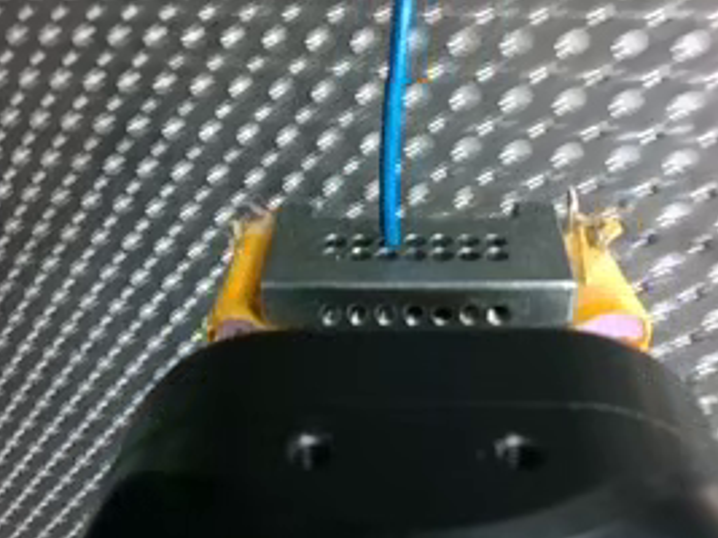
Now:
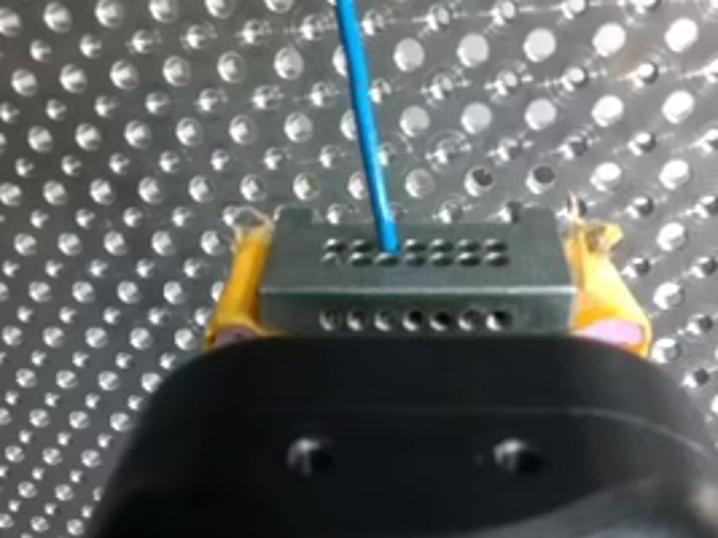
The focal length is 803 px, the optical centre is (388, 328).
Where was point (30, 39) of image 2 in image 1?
[107, 212]
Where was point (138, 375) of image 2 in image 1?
hidden
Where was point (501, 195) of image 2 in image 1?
hidden
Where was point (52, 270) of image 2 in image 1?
[114, 351]
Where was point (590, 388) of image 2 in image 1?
on the gripper
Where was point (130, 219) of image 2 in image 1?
[165, 330]
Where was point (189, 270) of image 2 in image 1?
hidden
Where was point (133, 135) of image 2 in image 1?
[169, 280]
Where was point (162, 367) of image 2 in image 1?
hidden
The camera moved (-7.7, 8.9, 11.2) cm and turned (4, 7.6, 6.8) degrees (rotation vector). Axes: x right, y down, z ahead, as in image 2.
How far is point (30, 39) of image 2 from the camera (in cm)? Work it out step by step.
Same point in image 1: (107, 212)
Lens distortion: small
Without the rotation = (107, 212) rotated by (-4, -7.6, -6.8) degrees = (-26, 306)
Disparity in y = 306 - 39 = 267 px
Pixels from centre = 306 - 328 = -22 px
Depth = (focal length * move down - pixels from centre * move ahead) / disparity = (803 * 8.9 - (-22) * 11.2) / 267 = (7146.7 - (-246.4)) / 267 = 7393.1 / 267 = 27.7 cm
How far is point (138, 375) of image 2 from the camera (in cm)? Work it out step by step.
Same point in image 1: hidden, so can't triangulate
Estimated depth ≈ 33.1 cm
